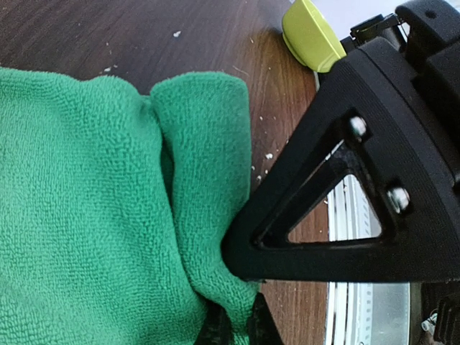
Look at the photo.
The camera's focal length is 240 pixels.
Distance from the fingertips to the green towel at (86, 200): 7.2 centimeters.
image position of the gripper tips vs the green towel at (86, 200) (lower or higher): Lower.
